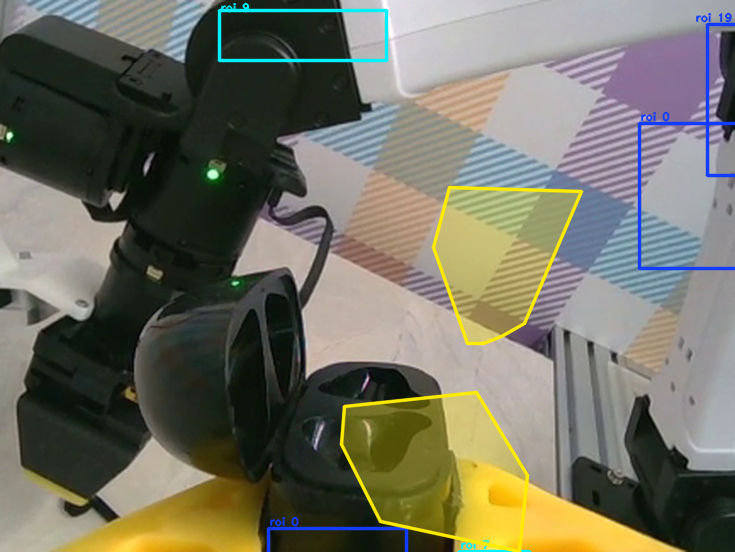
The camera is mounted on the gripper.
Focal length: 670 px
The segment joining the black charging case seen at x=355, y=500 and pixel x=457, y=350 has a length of 599 mm.
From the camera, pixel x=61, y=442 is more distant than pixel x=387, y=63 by 49 mm.
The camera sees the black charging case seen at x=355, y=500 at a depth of 65 mm.
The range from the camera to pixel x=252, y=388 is 78 mm.
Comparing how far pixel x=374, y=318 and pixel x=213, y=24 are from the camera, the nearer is pixel x=213, y=24.
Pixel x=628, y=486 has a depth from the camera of 573 mm.
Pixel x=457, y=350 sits 655 mm from the camera.
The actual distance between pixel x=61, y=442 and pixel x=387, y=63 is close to 224 mm.
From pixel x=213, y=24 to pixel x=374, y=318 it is 425 mm.
